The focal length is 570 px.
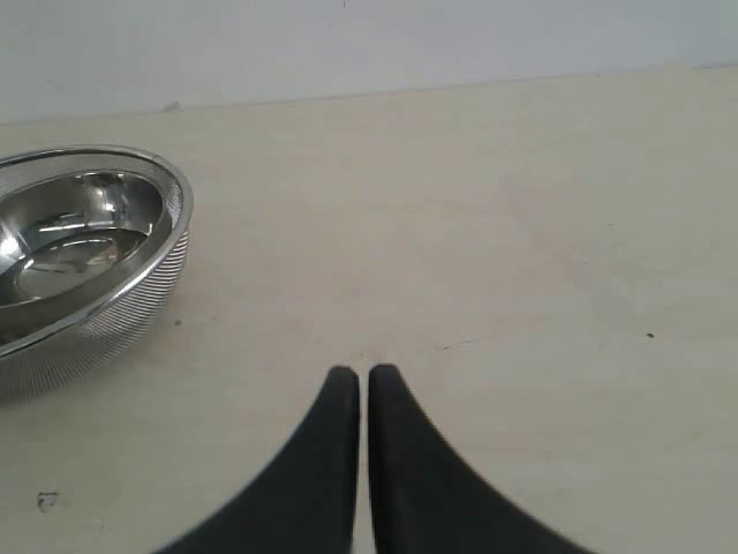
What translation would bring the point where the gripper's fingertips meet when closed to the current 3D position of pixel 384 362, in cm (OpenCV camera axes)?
(1.0, 3.1, 20.4)

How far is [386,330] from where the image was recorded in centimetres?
34.6

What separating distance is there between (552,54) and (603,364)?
0.44m

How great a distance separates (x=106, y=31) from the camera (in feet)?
2.02

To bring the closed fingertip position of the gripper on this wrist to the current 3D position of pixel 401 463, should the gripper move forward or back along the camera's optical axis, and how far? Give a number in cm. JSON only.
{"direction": "back", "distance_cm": 3.9}

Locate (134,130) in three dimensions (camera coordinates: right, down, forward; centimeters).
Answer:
(-25.7, -13.4, 63.1)

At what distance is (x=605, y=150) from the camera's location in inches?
20.19

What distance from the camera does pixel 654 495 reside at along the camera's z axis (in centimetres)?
25.2

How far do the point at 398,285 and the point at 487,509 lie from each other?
31.2 cm

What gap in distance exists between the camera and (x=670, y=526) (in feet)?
0.79

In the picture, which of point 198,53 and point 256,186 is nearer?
point 256,186

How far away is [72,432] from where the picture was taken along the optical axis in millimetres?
301

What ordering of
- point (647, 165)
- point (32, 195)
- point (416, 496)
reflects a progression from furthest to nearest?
point (647, 165) → point (32, 195) → point (416, 496)

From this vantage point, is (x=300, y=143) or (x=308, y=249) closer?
(x=308, y=249)

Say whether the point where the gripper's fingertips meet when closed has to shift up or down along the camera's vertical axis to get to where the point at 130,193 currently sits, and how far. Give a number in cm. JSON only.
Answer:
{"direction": "up", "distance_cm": 7.3}

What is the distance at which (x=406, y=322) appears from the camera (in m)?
0.35

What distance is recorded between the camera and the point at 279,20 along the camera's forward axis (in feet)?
2.01

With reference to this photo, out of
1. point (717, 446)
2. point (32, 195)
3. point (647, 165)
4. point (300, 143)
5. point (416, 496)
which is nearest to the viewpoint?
point (416, 496)

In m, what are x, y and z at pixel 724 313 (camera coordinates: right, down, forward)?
(0.211, 0.036, 0.338)

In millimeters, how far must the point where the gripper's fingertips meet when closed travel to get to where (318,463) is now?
39

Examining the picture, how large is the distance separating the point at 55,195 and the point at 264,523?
404 millimetres

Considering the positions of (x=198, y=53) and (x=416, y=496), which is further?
(x=198, y=53)

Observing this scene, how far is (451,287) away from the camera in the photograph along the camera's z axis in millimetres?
374

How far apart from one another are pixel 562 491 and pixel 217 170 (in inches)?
16.02

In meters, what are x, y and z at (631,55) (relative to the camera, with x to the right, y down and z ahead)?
(0.298, -0.221, 0.647)

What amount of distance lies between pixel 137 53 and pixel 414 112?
0.31 m
